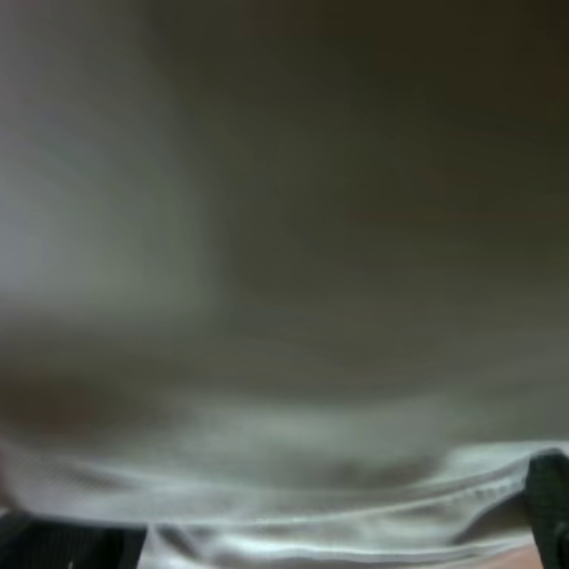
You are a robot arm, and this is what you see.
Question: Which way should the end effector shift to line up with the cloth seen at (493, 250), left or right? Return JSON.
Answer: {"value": "right"}

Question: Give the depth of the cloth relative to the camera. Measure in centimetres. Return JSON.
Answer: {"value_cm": 7.6}

